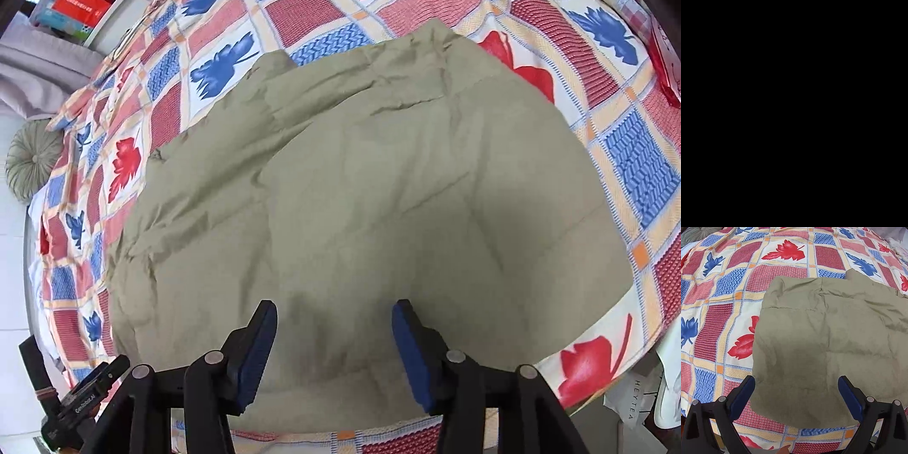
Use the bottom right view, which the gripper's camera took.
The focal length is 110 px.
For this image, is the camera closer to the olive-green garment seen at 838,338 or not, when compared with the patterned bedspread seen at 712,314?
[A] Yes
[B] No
[A] Yes

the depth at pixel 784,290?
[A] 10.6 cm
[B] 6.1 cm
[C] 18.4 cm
[C] 18.4 cm

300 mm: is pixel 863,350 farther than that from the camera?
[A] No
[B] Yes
[A] No

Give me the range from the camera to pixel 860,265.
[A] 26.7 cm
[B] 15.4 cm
[A] 26.7 cm

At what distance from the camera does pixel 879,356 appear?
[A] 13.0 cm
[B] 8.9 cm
[A] 13.0 cm

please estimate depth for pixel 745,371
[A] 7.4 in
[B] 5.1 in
[A] 7.4 in

